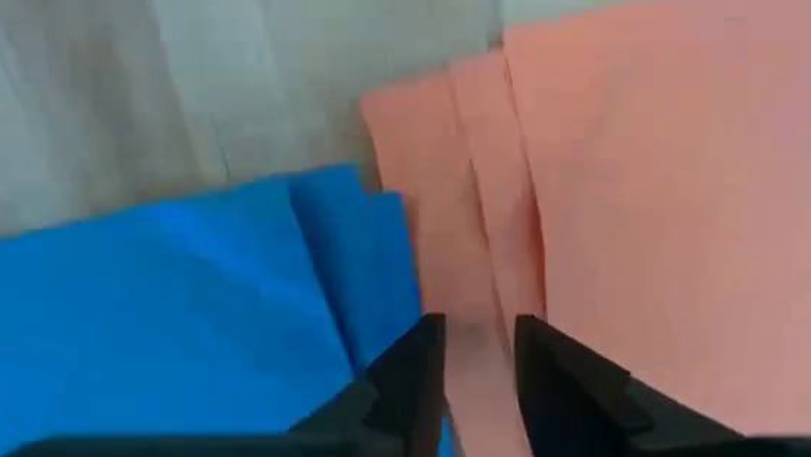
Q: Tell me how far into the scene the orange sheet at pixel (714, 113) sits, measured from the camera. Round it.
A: ~5 inches
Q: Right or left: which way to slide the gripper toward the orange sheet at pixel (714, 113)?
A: Right
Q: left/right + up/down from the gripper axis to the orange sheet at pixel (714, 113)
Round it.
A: Right 2 inches, up 2 inches
